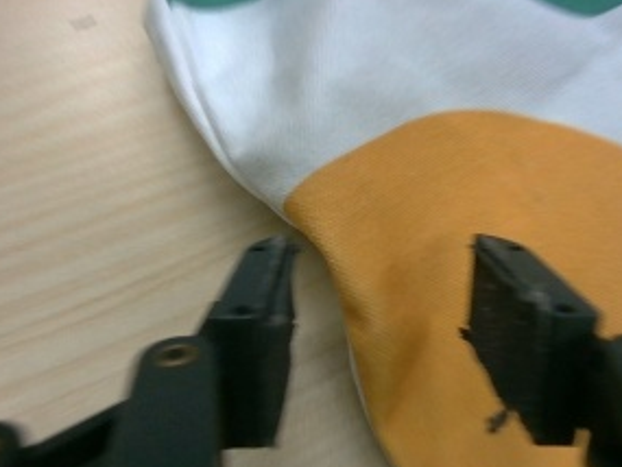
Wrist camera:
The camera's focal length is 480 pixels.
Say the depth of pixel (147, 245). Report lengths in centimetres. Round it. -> 15 cm
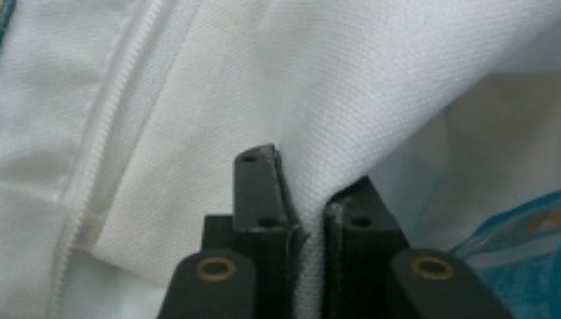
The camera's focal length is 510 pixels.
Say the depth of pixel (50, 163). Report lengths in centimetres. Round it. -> 19 cm
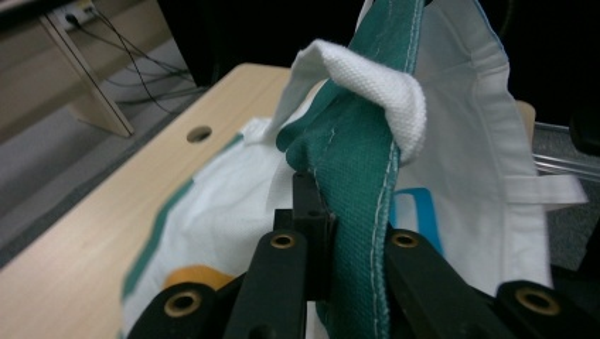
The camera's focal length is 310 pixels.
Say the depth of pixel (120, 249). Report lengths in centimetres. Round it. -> 40 cm
